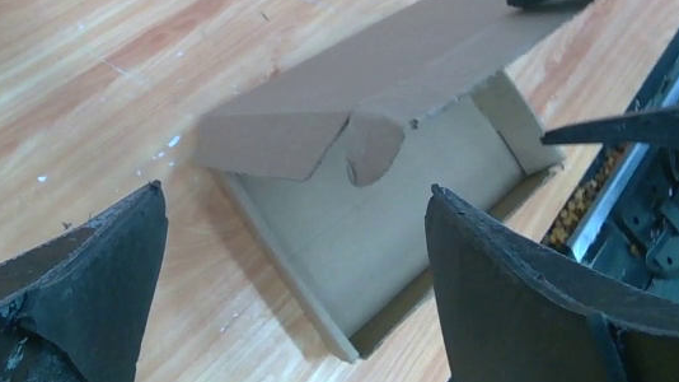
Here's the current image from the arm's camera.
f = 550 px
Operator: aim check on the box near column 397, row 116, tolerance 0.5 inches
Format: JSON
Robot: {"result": false}
